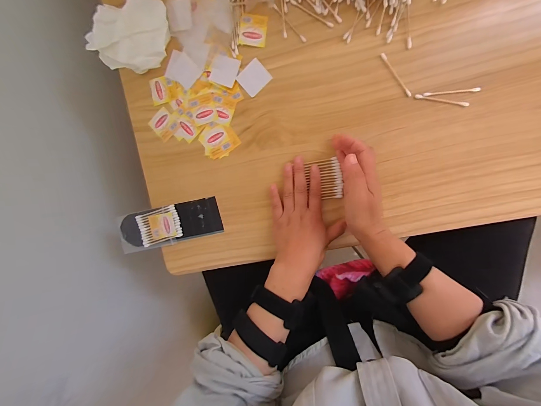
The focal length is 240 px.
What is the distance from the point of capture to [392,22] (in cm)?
32.7

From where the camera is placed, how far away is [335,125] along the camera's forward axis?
1.151 feet

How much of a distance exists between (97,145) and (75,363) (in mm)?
412

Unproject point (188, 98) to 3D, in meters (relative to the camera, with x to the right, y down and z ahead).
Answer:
(-0.127, -0.162, 0.370)

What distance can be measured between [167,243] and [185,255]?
37 mm

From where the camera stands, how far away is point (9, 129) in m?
0.29

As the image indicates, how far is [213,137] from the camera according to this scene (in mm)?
374

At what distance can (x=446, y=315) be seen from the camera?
253mm

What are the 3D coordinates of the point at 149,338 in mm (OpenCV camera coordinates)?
(-264, 293, 518)

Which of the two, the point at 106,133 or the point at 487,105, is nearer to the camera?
the point at 487,105

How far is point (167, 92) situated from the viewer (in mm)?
375

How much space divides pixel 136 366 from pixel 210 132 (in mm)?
495

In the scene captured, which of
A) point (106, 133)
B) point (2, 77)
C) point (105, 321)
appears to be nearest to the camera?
point (2, 77)

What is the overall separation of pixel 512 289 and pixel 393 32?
16.31 inches

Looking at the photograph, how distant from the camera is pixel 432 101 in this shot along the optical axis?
336 millimetres

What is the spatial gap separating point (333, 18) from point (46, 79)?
480 mm

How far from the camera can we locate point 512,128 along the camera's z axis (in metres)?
0.33

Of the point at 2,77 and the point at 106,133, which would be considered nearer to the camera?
the point at 2,77

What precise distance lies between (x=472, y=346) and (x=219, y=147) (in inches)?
14.94

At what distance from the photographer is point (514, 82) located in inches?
12.91

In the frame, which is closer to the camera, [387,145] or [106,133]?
[387,145]

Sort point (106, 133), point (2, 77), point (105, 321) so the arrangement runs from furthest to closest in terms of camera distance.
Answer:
point (106, 133), point (105, 321), point (2, 77)

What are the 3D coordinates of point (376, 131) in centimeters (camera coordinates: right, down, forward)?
(15.3, -10.3, 34.4)
